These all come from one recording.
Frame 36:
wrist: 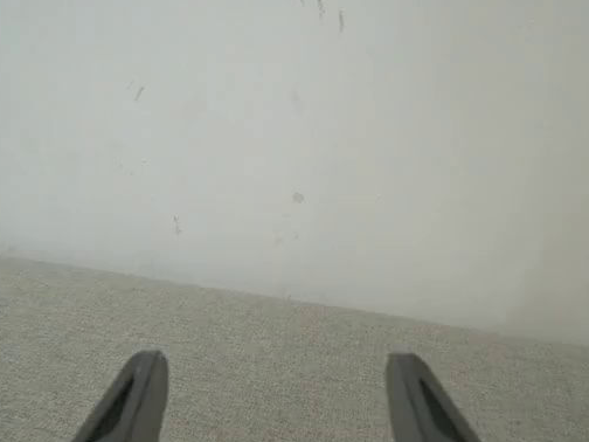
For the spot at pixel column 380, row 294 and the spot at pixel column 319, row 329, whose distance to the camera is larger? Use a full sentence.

Of the spot at pixel column 380, row 294 and the spot at pixel column 319, row 329, the more remote from the camera is the spot at pixel column 380, row 294.

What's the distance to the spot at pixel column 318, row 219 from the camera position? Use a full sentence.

The distance from the camera to the spot at pixel column 318, row 219 comes out to 53.9 centimetres.

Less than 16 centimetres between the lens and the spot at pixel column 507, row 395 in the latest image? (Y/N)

N

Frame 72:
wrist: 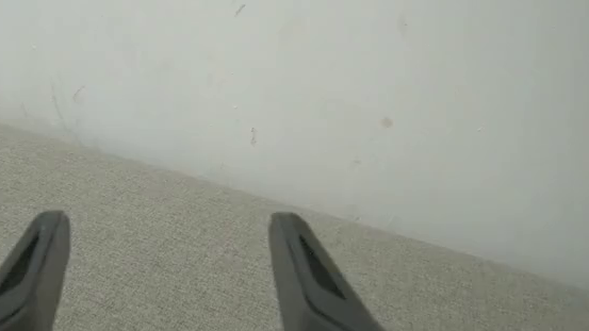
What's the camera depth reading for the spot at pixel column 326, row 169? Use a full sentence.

The distance between the lens and the spot at pixel column 326, row 169 is 53.5 centimetres.

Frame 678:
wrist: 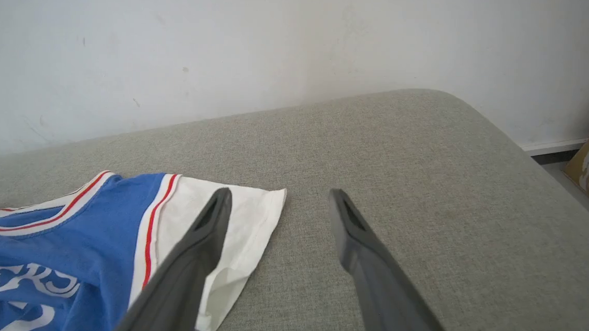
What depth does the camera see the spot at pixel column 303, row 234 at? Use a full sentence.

The distance from the camera to the spot at pixel column 303, row 234 comes out to 22.8 centimetres.

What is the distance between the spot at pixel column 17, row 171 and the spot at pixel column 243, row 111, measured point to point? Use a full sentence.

Measured in 3D, the distance from the spot at pixel column 17, row 171 to the spot at pixel column 243, row 111 is 37.2 centimetres.

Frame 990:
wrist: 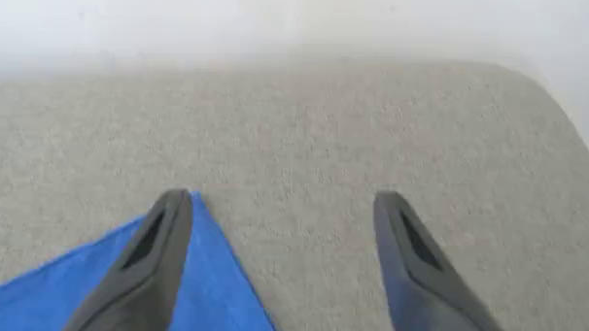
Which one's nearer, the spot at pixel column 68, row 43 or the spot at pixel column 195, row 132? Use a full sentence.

Looking at the spot at pixel column 68, row 43 and the spot at pixel column 195, row 132, the camera sits closer to the spot at pixel column 195, row 132.

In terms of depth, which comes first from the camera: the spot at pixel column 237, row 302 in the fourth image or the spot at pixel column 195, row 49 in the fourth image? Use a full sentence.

Out of the spot at pixel column 237, row 302 in the fourth image and the spot at pixel column 195, row 49 in the fourth image, closest to the camera is the spot at pixel column 237, row 302 in the fourth image.

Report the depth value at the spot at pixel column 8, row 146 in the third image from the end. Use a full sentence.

The image puts the spot at pixel column 8, row 146 in the third image from the end at a depth of 44.2 centimetres.

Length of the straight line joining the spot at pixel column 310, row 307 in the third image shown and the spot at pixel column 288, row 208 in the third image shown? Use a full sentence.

The vector from the spot at pixel column 310, row 307 in the third image shown to the spot at pixel column 288, row 208 in the third image shown has a length of 9.6 centimetres.

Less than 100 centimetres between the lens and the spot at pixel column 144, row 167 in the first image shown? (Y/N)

Y

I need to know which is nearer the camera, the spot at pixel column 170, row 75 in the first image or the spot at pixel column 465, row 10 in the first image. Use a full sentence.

Comparing how far the spot at pixel column 170, row 75 in the first image and the spot at pixel column 465, row 10 in the first image are from the camera, the nearer is the spot at pixel column 465, row 10 in the first image.

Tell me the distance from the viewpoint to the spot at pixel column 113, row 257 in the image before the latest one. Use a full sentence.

The distance from the camera to the spot at pixel column 113, row 257 in the image before the latest one is 21.1 centimetres.

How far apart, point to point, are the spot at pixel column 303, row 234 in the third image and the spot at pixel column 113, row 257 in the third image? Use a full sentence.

The estimated distance from the spot at pixel column 113, row 257 in the third image to the spot at pixel column 303, row 234 in the third image is 17.3 centimetres.

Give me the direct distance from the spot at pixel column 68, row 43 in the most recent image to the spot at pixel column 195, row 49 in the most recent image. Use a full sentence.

The straight-line distance between the spot at pixel column 68, row 43 in the most recent image and the spot at pixel column 195, row 49 in the most recent image is 14.1 centimetres.

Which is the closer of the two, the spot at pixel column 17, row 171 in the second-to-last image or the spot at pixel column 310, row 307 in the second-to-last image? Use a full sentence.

Between the spot at pixel column 17, row 171 in the second-to-last image and the spot at pixel column 310, row 307 in the second-to-last image, the one that comes first in depth is the spot at pixel column 310, row 307 in the second-to-last image.

